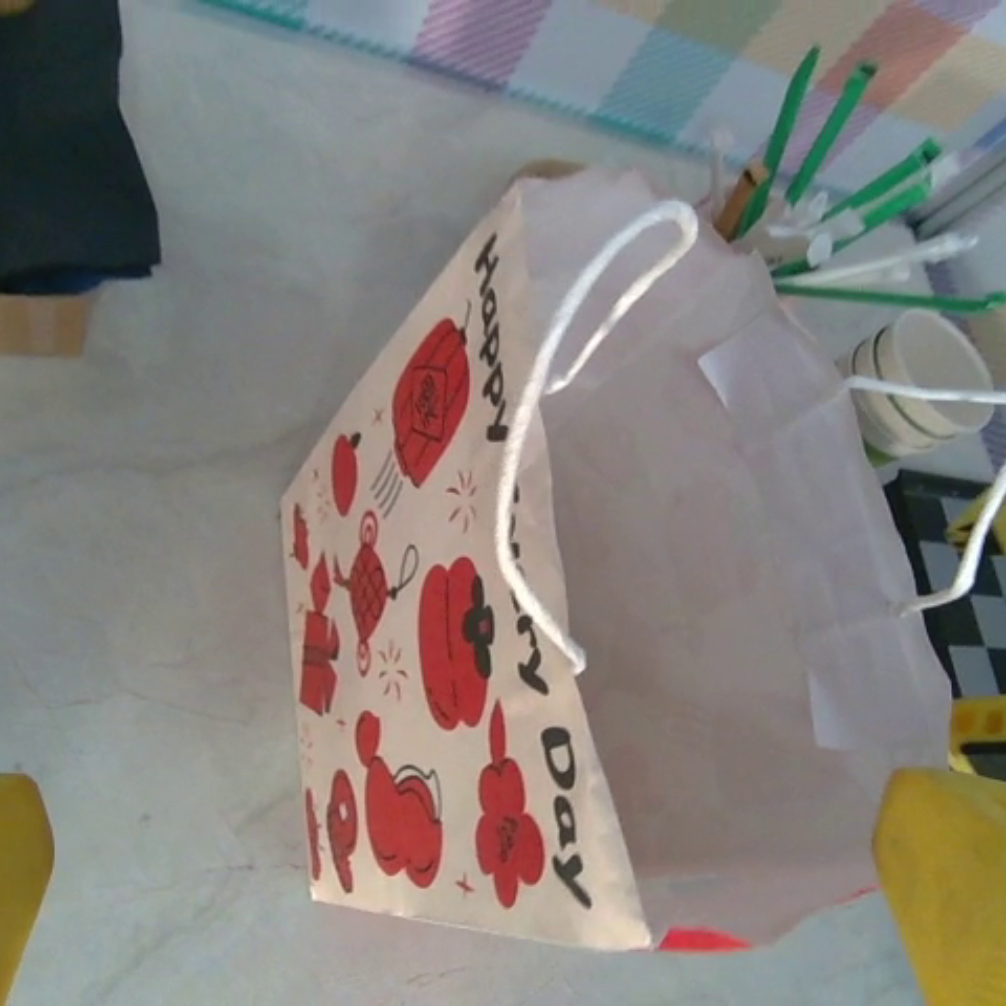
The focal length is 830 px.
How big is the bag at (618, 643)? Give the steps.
True size: about 21.5 cm
Edge pixels: (581, 175), (643, 946)
Size in pixels = sqrt((643 - 581)^2 + (946 - 175)^2) = 773 px
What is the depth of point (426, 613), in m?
0.278
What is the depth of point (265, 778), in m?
0.406
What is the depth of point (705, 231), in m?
0.295
